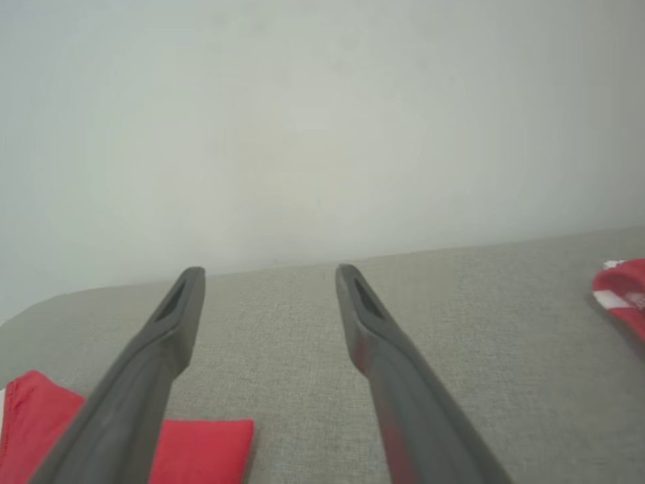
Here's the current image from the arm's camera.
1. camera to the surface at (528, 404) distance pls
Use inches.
It's 7.8 in away.
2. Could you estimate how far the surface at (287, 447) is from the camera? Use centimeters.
Roughly 19.9 cm from the viewpoint.
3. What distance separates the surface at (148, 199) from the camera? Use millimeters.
It's 582 mm away.
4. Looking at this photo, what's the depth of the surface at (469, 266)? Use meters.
It's roughly 0.352 m from the lens.
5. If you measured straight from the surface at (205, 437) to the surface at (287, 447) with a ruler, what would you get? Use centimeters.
Just about 5.7 cm.
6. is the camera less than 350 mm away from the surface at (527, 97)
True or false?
false
